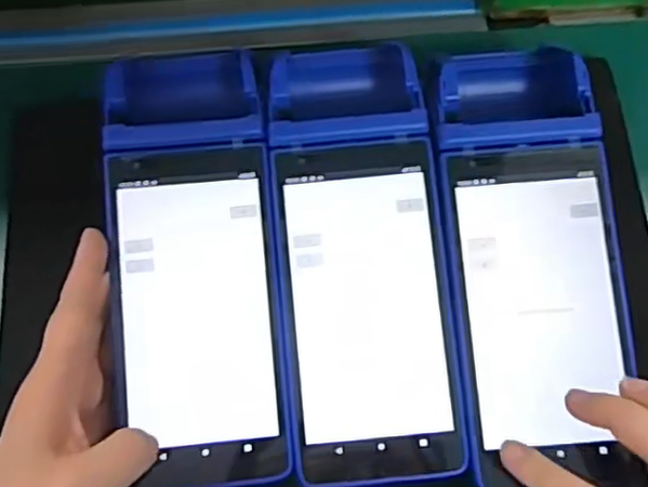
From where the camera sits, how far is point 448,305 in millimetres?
337

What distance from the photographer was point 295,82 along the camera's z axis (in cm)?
38.4

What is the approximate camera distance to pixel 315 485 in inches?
12.79

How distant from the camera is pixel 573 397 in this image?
301mm

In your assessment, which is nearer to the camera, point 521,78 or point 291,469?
point 291,469

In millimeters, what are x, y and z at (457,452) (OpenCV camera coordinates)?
(61, 96, 326)

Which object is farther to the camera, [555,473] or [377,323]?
[377,323]

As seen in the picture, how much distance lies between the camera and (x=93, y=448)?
0.957 feet

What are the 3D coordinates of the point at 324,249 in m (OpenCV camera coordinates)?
(0.000, 0.003, 0.344)

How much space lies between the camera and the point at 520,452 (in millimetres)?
298

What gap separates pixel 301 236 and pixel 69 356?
118mm

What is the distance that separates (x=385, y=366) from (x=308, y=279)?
0.179ft

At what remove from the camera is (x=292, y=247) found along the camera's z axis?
0.343 meters

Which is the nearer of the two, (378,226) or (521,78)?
(378,226)

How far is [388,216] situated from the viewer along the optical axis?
1.140 feet

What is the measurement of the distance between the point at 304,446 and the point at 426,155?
0.492ft

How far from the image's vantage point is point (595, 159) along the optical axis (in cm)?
34.8

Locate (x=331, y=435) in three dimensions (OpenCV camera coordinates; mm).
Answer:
(4, 89, 329)

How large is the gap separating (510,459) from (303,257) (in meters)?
0.129

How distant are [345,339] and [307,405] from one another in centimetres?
3.5

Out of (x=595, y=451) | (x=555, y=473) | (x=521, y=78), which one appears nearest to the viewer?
(x=555, y=473)

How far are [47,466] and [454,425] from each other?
17.6 centimetres

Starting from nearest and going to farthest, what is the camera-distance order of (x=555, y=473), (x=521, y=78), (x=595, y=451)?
(x=555, y=473)
(x=595, y=451)
(x=521, y=78)
